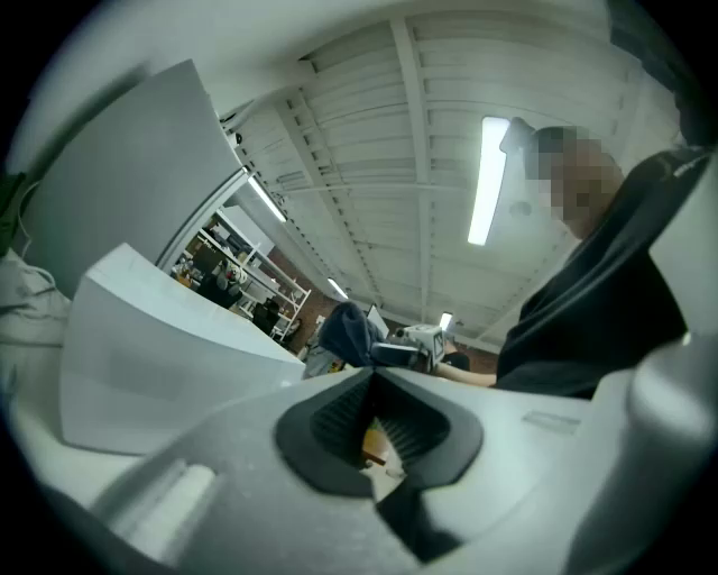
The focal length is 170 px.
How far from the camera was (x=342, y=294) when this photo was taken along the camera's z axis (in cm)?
476.7

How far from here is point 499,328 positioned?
10.620 feet

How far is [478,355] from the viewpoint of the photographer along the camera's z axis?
3.85 metres

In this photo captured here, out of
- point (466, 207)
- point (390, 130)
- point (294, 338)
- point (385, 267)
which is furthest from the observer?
point (294, 338)

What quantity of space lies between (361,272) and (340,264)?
77.9cm

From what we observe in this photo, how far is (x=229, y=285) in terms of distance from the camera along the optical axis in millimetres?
1487

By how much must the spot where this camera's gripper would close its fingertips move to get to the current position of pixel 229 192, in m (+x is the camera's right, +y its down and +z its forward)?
(-0.511, -0.401, 0.382)

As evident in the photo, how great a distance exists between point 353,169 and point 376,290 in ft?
10.67

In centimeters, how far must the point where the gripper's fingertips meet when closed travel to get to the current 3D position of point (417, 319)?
496.4

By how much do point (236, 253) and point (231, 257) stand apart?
0.876 ft

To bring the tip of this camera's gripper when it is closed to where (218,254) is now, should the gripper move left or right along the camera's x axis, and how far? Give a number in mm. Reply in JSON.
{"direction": "left", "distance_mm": 2091}

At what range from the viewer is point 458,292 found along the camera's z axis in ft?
9.79

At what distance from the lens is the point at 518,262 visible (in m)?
1.74

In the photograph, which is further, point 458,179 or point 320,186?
point 320,186

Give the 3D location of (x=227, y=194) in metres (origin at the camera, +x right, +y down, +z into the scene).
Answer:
(-0.509, -0.338, 0.489)

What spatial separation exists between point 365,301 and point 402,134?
14.073 ft

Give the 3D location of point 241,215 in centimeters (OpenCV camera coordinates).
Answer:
(-374.0, -215.6, 434.5)

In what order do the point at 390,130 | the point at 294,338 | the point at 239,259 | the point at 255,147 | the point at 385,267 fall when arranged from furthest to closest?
1. the point at 294,338
2. the point at 385,267
3. the point at 239,259
4. the point at 255,147
5. the point at 390,130

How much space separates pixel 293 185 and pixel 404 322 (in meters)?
4.25

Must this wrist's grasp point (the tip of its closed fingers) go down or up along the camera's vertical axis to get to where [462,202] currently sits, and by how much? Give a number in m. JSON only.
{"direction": "up", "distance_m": 0.935}

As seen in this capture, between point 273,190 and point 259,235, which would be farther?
point 259,235

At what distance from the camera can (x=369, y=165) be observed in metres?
1.67

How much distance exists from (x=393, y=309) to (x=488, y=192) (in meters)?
4.19

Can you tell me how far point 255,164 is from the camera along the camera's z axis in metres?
2.25

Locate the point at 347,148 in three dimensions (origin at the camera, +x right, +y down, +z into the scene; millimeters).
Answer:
(-178, -1510, 1576)

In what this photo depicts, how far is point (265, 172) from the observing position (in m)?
2.36

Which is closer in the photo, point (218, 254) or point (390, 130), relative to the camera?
point (390, 130)
